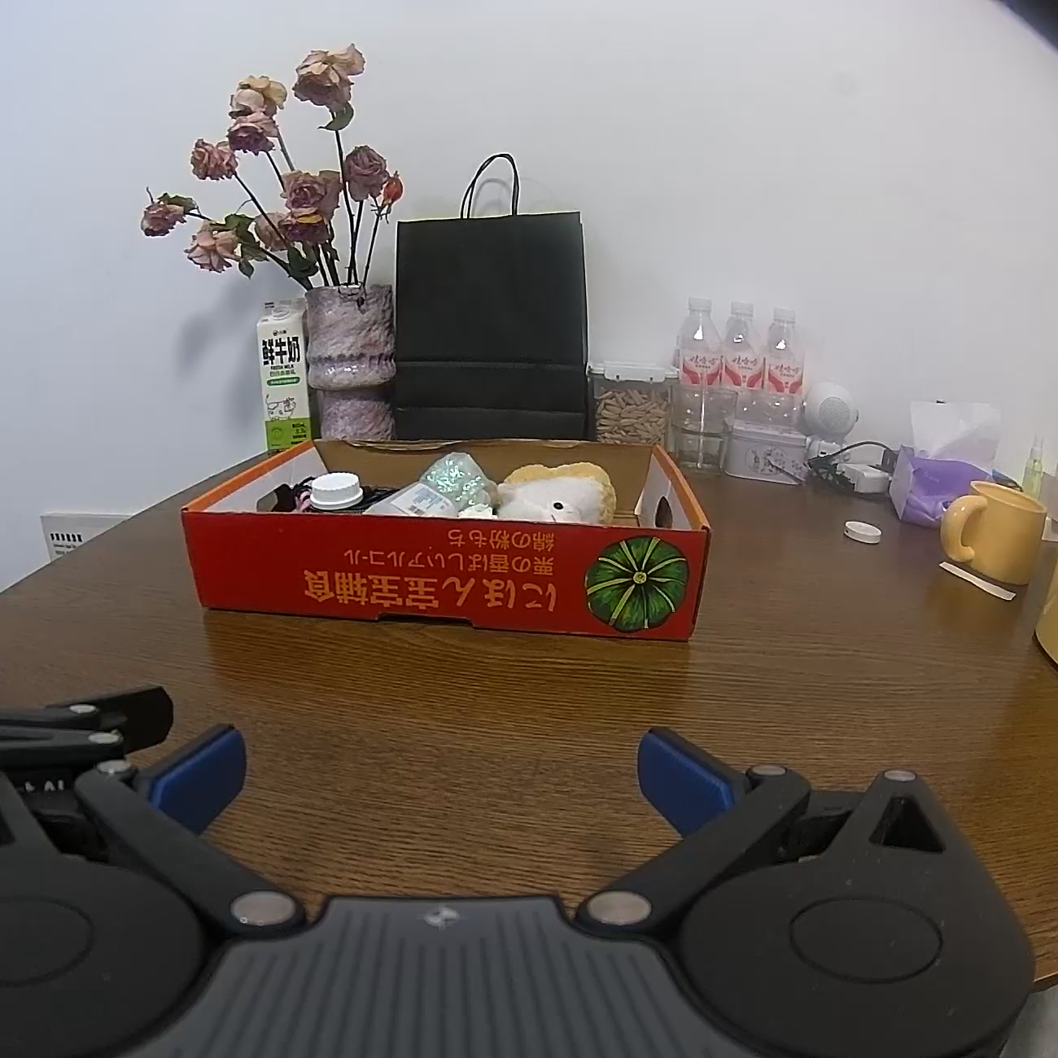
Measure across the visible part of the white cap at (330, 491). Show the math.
Real span ≈ 4.1 cm
Opposite edges: (310, 491), (362, 491)
Span in the image = 362 - 310 = 52 px
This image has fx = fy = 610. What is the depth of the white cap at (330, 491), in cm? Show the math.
Depth = focal length * real span / span in the image = 610 * 4.1 / 52 = 48.1 cm
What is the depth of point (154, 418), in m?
1.077
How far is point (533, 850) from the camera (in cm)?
21.7
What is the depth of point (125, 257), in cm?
94.6
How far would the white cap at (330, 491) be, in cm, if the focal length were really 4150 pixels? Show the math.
Depth = focal length * real span / span in the image = 4150 * 4.1 / 52 = 327.2 cm
